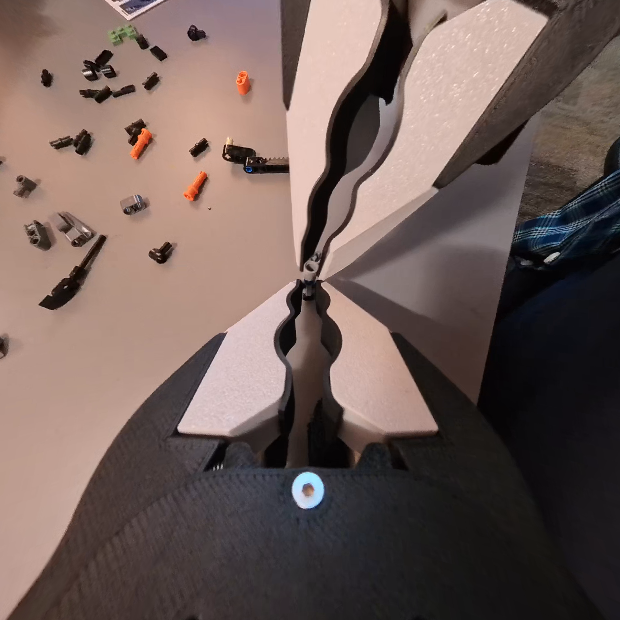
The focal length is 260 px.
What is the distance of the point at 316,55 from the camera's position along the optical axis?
0.277ft

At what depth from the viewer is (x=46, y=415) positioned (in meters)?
0.152

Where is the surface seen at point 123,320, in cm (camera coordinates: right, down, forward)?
(-12.0, 0.7, 16.7)

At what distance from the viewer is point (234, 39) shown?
0.782 ft

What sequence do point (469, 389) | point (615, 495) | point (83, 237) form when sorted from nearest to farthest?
point (615, 495)
point (469, 389)
point (83, 237)

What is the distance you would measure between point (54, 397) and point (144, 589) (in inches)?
6.81

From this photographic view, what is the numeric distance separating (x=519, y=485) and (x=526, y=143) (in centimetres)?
23.6

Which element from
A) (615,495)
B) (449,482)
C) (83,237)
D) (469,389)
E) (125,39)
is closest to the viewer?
(449,482)

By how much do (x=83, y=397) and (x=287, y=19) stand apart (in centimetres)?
20.5

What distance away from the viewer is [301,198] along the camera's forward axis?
0.109 m

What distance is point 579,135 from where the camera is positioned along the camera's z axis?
111.9 centimetres

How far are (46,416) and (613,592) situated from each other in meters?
0.260

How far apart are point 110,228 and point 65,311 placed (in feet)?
0.211

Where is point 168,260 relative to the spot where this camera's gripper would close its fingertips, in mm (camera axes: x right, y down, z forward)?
(-97, -18, 26)

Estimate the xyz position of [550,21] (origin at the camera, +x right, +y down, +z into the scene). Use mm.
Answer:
(56, -68, 61)

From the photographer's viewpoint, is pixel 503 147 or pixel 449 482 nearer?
pixel 449 482

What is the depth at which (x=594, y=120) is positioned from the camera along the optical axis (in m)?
1.137

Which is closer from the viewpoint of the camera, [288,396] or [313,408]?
[288,396]

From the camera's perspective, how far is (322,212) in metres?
0.118

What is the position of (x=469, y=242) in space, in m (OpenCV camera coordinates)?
(0.104, -0.044, 0.169)

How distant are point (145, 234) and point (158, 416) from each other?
163 millimetres

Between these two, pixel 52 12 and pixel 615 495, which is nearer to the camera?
pixel 615 495

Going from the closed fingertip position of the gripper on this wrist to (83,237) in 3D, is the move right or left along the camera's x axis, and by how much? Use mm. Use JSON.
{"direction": "left", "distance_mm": 159}

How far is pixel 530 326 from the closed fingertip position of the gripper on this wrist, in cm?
13.1

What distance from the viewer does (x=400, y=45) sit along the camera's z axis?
87mm

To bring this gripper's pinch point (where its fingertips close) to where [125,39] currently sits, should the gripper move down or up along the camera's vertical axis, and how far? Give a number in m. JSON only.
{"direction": "up", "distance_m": 0.242}

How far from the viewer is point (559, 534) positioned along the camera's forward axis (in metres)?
0.097
